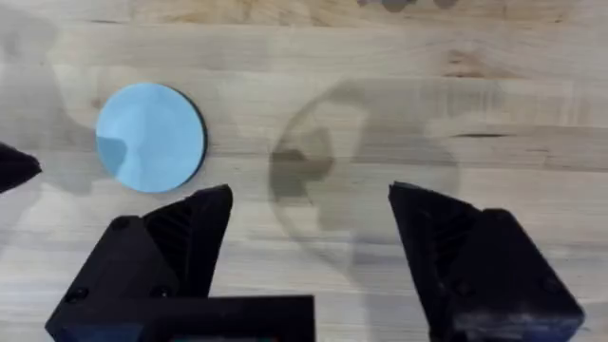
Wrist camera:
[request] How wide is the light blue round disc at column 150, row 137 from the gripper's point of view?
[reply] Looks like 0.118 m.
